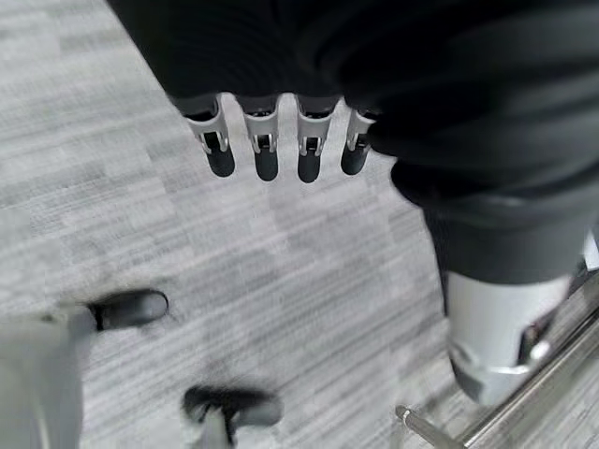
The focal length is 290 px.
> Give me the depth of point (173, 51).
(1) 12.6 cm (2) 6.5 cm
(2)
> Camera-to-point (349, 192) range?
(1) 177.7 cm (2) 71.7 cm (3) 112.9 cm
(2)
> Compared with point (481, 255), is point (191, 156) closer to the camera?
(1) No (2) Yes
(1)
> How far into the scene is point (180, 425), counting from the camera?
(1) 91.8 cm (2) 56.8 cm (3) 35.2 cm
(2)
> Tell me the distance between point (180, 425) and point (349, 192).
(1) 110.4 cm (2) 33.7 cm (3) 61.0 cm (4) 199.9 cm
(3)
> I'm wondering how far point (255, 253) is from point (191, 156).
(1) 15.4 cm (2) 23.6 cm
(2)
> Camera distance of point (255, 253)?
(1) 27.8 cm (2) 63.0 cm (3) 41.8 cm (4) 94.9 cm
(2)
